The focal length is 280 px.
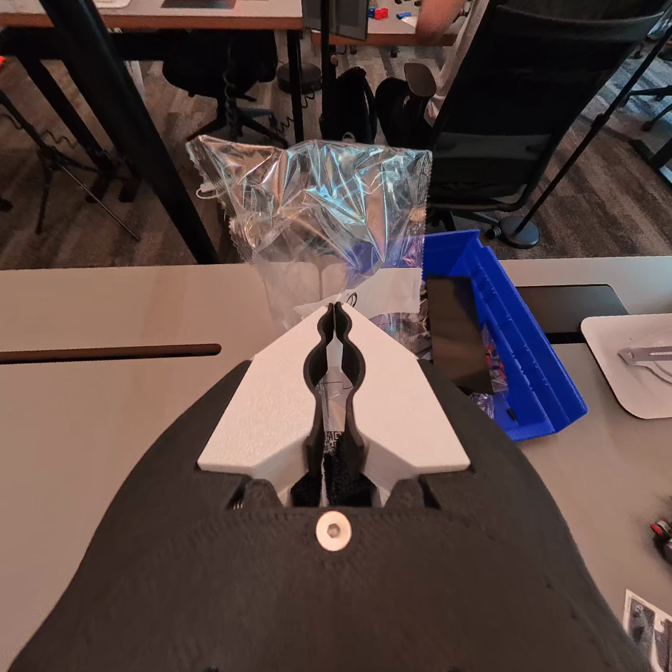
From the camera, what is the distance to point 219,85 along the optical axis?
1.421 m

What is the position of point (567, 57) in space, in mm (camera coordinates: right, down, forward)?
(620, -744, 753)

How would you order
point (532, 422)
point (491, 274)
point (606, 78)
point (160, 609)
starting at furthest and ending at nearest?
point (606, 78) > point (491, 274) > point (532, 422) > point (160, 609)

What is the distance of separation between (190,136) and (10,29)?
826 millimetres

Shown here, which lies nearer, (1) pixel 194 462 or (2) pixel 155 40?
(1) pixel 194 462

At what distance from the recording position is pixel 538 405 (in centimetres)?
35.6

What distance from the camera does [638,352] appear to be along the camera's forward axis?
414 millimetres

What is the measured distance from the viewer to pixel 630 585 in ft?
1.038

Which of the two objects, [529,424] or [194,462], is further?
[529,424]

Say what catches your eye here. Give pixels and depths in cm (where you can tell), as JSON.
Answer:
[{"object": "bin", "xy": [509, 349], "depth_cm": 39.2}, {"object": "clear bag", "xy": [320, 207]}]

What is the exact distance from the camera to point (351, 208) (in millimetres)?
152

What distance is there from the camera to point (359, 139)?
1681mm

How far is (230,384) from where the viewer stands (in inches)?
3.37

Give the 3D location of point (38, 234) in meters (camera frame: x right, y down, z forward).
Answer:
(-1.642, -0.559, 1.555)

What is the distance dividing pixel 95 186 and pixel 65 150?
0.500 m

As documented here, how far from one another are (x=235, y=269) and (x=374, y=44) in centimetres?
115.7

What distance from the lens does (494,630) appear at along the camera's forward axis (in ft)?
0.128

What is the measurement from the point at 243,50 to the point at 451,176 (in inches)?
37.36
